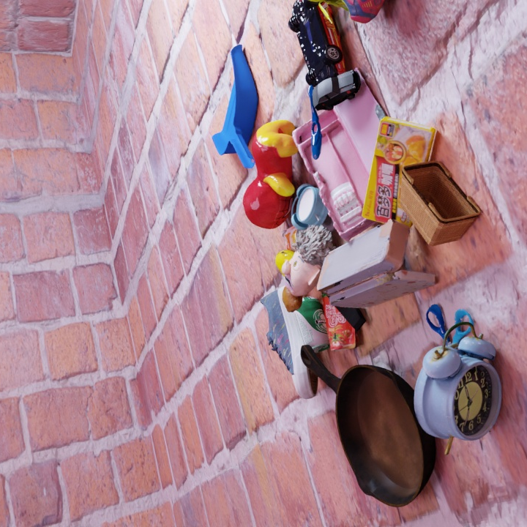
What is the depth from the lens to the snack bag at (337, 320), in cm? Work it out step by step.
Opposite edges: (326, 295), (335, 350)
Real size across the view ~ 9.9 cm
Apparent size = sqrt((335 - 326)**2 + (350 - 295)**2) = 56 px
Focal length ~ 670 px
Depth = focal length * real size / apparent size = 670 * 9.9 / 56 = 118.4 cm
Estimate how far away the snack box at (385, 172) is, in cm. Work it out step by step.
Opposite edges: (402, 120), (382, 223)
Real size across the view ~ 15.0 cm
Apparent size = sqrt((402 - 382)**2 + (223 - 120)**2) = 105 px
Depth = focal length * real size / apparent size = 670 * 15.0 / 105 = 95.7 cm
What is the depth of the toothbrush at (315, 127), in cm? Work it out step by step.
Opposite edges: (313, 85), (317, 158)
Real size across the view ~ 12.1 cm
Apparent size = sqrt((317 - 313)**2 + (158 - 85)**2) = 73 px
Depth = focal length * real size / apparent size = 670 * 12.1 / 73 = 111.1 cm
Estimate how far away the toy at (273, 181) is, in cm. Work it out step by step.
Opposite edges: (278, 119), (265, 228)
Real size across the view ~ 21.5 cm
Apparent size = sqrt((278 - 265)**2 + (228 - 119)**2) = 110 px
Depth = focal length * real size / apparent size = 670 * 21.5 / 110 = 131.0 cm
